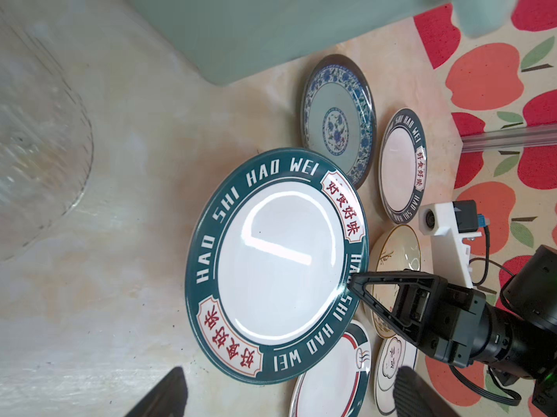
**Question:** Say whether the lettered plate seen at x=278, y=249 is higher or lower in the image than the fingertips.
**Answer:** higher

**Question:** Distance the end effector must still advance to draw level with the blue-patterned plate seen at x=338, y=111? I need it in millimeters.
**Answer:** 294

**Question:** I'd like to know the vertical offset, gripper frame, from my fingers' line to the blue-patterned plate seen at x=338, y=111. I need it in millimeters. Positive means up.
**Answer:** +64

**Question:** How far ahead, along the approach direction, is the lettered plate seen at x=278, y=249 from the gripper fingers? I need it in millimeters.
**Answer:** 126

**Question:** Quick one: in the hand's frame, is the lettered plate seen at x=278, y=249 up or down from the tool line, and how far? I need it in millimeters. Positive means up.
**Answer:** -24

